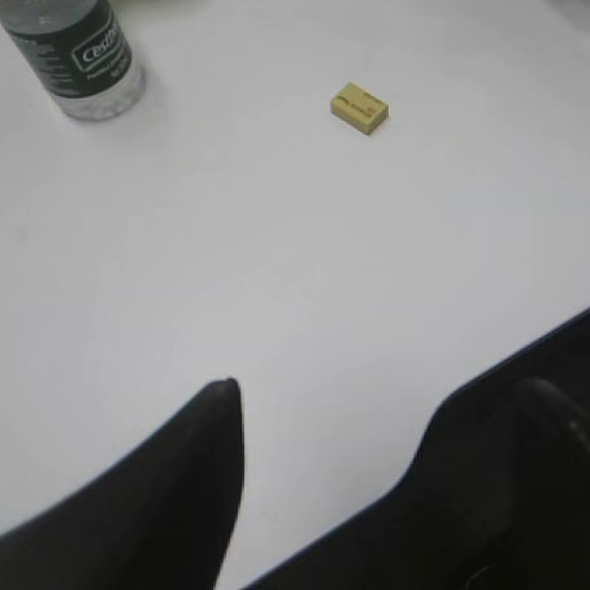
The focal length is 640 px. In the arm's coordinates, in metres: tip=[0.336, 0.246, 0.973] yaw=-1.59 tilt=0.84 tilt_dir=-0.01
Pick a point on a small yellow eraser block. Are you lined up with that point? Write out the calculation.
Small yellow eraser block: at (354, 105)
Going straight down, the gripper lands at: (371, 567)
Gap right in the image: about -0.013 m
Gap up in the image: about 0.244 m
Image right, in the arm's axes = (cos(yaw), sin(yaw)) = (cos(-1.59), sin(-1.59)) = (-0.019, -1.000)
Image up, in the arm's axes = (-sin(yaw), cos(yaw)) = (1.000, -0.019)
Move = gap right * image right + gap up * image up = -0.013 * (-0.019, -1.000) + 0.244 * (1.000, -0.019) = (0.244, 0.008) m
Target = tip + move = (0.336, 0.246) + (0.244, 0.008) = (0.580, 0.254) m
Length of the move = sqrt(0.244^2 + 0.008^2) = 0.244 m
Lined up (within 0.02 m)? 0.244 >= 0.02, so no
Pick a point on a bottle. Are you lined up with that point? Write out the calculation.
Bottle: at (53, 11)
Going straight down, the gripper lands at: (371, 567)
Gap right in the image: about -0.169 m
Gap up in the image: about 0.244 m
Image right, in the arm's axes = (cos(yaw), sin(yaw)) = (cos(-1.59), sin(-1.59)) = (-0.019, -1.000)
Image up, in the arm's axes = (-sin(yaw), cos(yaw)) = (1.000, -0.019)
Move = gap right * image right + gap up * image up = -0.169 * (-0.019, -1.000) + 0.244 * (1.000, -0.019) = (0.247, 0.164) m
Target = tip + move = (0.336, 0.246) + (0.247, 0.164) = (0.583, 0.410) m
Length of the move = sqrt(0.247^2 + 0.164^2) = 0.296 m
Lined up (within 0.02 m)? 0.296 >= 0.02, so no
